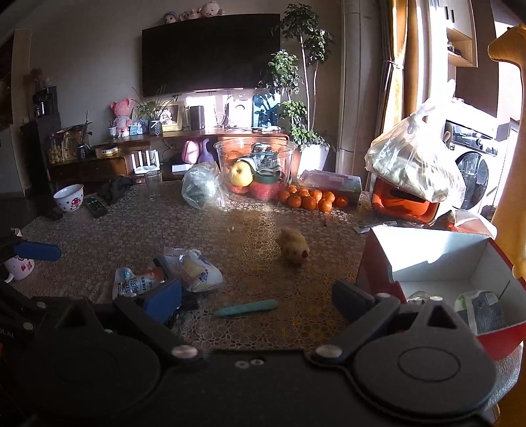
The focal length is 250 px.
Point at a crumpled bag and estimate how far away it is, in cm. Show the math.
Pixel: (201, 186)
Edge pixels: (181, 189), (220, 183)
Size in the image = sqrt((220 - 181)^2 + (189 - 183)^2) = 39 px
Actual size: about 10.6 cm
Depth = focal length * actual size / size in the image = 250 * 10.6 / 39 = 67.9 cm
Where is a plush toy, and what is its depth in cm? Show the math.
Pixel: (294, 246)
Edge pixels: (285, 259), (300, 232)
Size in the image = sqrt((300 - 285)^2 + (259 - 232)^2) = 31 px
Actual size: about 5.6 cm
Depth = focal length * actual size / size in the image = 250 * 5.6 / 31 = 45.2 cm
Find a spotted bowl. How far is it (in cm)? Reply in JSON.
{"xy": [69, 197], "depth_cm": 59.8}
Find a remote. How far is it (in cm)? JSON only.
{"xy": [95, 207], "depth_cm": 62.6}
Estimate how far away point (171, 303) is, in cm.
11.8
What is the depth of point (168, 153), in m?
2.030
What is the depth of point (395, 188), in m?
0.531
